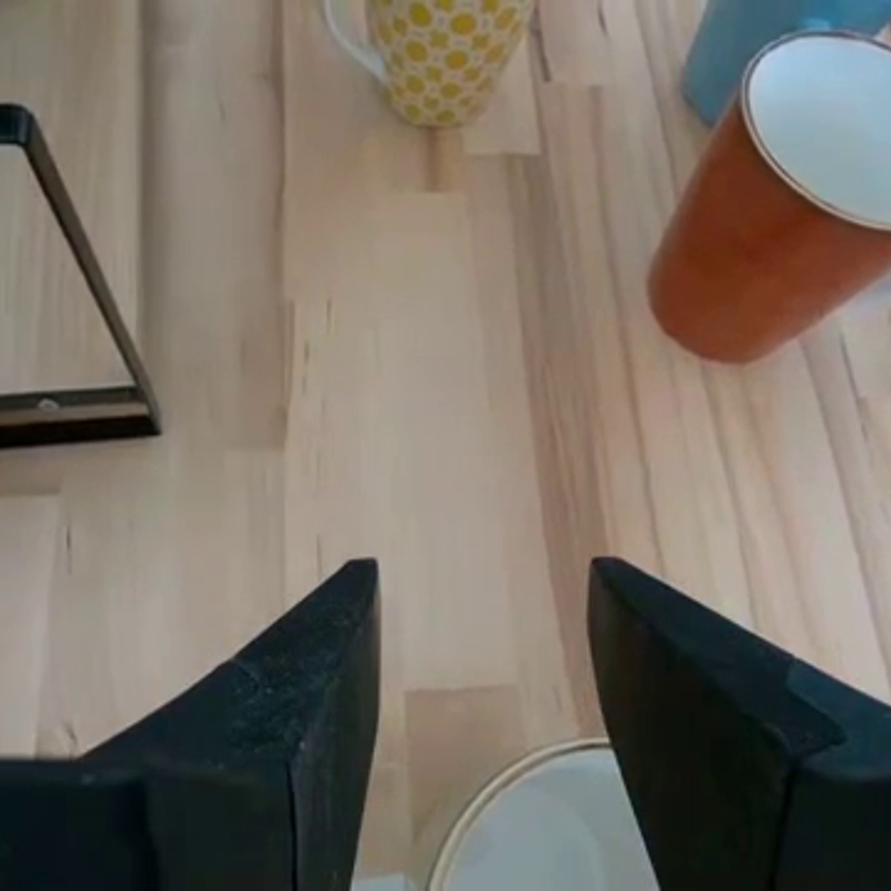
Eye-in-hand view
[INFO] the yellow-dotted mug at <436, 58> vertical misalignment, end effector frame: up 3.7in
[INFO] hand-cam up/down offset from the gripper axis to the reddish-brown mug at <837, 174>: up 1.9in
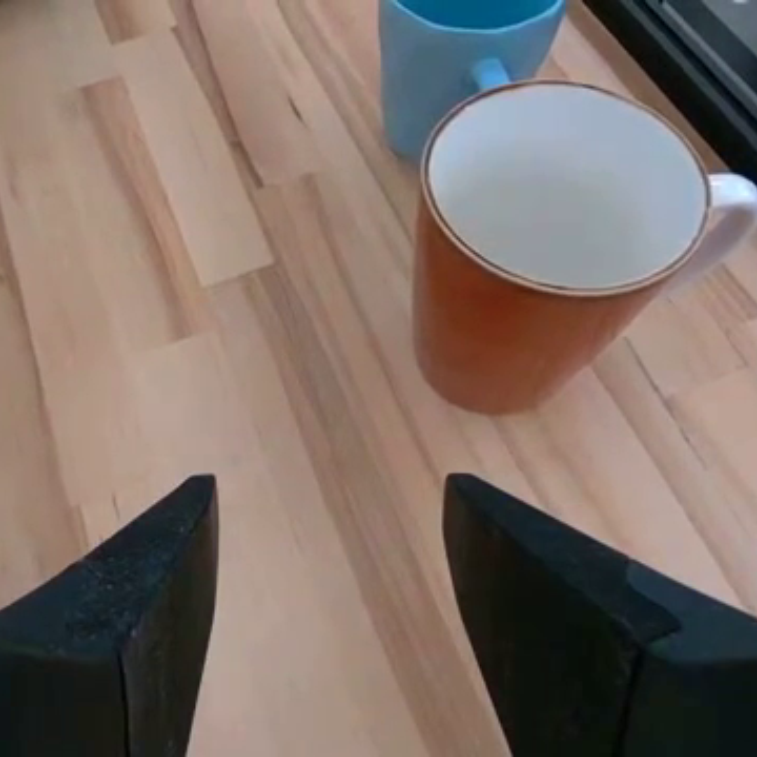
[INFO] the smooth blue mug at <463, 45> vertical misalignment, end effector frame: up 3.5in
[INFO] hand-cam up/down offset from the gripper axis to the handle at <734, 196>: up 1.3in
